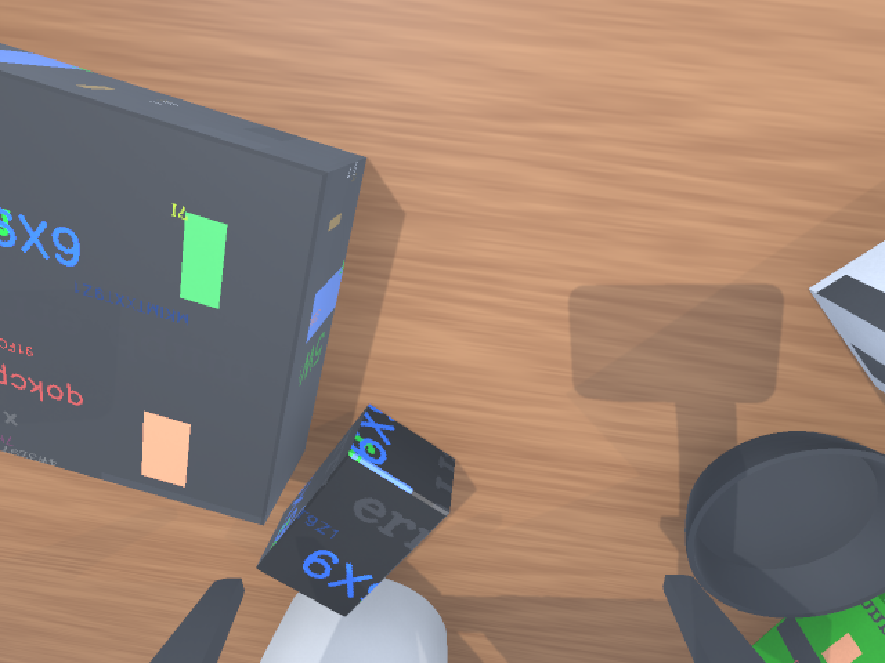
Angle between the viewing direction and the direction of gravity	25 deg
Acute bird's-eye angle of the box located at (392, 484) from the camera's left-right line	55 deg
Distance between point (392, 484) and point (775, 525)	12.9 centimeters
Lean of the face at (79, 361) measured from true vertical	90 deg
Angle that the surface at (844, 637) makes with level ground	90 deg
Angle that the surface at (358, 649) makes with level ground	85 deg
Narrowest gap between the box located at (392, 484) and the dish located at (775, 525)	7.3 centimeters
